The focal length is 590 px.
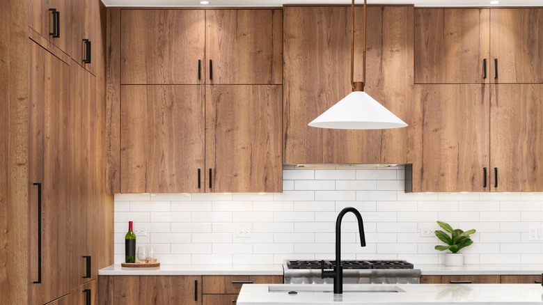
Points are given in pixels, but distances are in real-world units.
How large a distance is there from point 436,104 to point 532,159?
808 millimetres

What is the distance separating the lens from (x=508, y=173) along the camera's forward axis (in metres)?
4.39

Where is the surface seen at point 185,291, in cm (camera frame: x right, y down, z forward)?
(-60, 97, 415)

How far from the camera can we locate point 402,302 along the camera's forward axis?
2.51m

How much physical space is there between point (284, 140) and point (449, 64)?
137cm

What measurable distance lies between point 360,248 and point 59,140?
8.12 feet

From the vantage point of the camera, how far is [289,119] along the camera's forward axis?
4.36 metres

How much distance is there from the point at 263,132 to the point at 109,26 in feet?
4.58

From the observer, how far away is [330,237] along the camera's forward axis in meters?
4.71

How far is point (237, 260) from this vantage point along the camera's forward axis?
4.70 metres

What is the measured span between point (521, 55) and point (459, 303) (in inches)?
102

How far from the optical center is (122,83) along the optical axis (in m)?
4.43

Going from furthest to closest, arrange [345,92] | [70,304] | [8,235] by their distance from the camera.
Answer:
[345,92] > [70,304] > [8,235]

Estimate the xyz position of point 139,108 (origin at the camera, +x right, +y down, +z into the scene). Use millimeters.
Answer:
(-983, -324, 4422)

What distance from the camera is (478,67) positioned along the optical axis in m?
4.45

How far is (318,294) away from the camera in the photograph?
2.75 metres

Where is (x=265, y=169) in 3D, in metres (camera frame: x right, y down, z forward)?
(-0.04, 0.13, 4.41)

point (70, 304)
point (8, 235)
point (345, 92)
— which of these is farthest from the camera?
point (345, 92)

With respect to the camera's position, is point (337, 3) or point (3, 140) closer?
point (3, 140)

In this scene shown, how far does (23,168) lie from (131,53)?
68.5 inches

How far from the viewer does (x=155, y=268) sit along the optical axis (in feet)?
14.3
